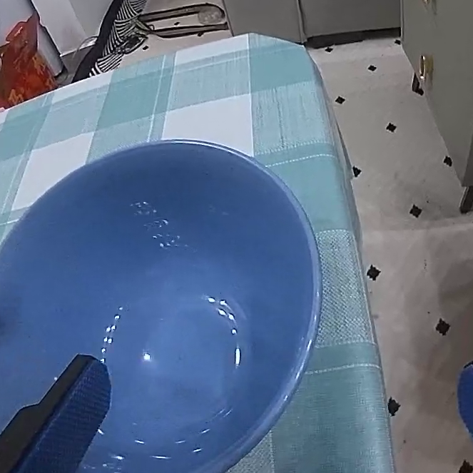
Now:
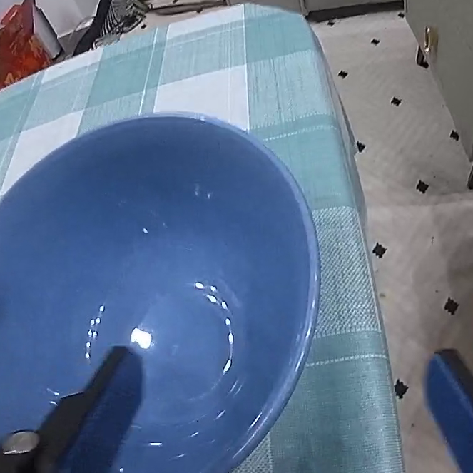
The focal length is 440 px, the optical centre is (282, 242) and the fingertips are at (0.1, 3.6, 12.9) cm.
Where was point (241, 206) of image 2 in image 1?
[247, 227]
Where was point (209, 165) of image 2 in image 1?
[216, 189]
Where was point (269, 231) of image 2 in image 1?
[273, 251]
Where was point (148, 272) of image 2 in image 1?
[158, 288]
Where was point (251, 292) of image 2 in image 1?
[256, 307]
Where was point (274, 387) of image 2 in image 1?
[275, 393]
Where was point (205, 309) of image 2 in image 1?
[213, 322]
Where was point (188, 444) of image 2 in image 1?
[194, 443]
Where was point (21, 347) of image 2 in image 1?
[34, 359]
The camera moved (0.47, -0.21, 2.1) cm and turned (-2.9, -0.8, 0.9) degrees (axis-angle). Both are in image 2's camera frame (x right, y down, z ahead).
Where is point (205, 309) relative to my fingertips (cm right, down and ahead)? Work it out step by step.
Same point in image 1: (213, 322)
Lens distortion: small
Without the rotation = (213, 322) rotated by (2.9, 0.8, -0.9) degrees = (221, 300)
Shift in x = 221 - 205 = 16 px
Pixels from centre = 221 - 282 = -61 px
Depth = (focal length × move right - pixels from centre × move ahead) / shift = (440 × 0.47 - (-61) × 2.1) / 16 = (206.8 - (-128.1)) / 16 = 334.9 / 16 = 20.9 cm
Right of the camera ≈ -3.8 cm
Down from the camera ≈ 3.3 cm
Offset = (right, down, depth) - fingertips = (-3.8, 3.3, 20.9) - (0.1, 3.6, 12.9) = (-3.9, -0.3, 8.0) cm
Between the fingers? no
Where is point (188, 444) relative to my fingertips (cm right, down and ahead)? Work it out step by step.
Same point in image 1: (194, 443)
Lens distortion: significant, but it mostly cancels in the depth
Without the rotation = (194, 443) rotated by (2.9, 0.8, -0.9) degrees = (205, 417)
Shift in y = 417 - 444 = -27 px
Pixels from centre = 417 - 242 = 175 px
Depth = (focal length × move down - pixels from centre × move ahead) / shift = (440 × (-0.21) - 175 × 2.1) / (-27) = (-92.4 - 367.5) / (-27) = -459.9 / (-27) = 17.0 cm
Right of the camera ≈ -4.0 cm
Down from the camera ≈ 8.6 cm
Offset = (right, down, depth) - fingertips = (-4.0, 8.6, 17.0) - (0.1, 3.6, 12.9) = (-4.1, 5.0, 4.1) cm
Between the fingers? no
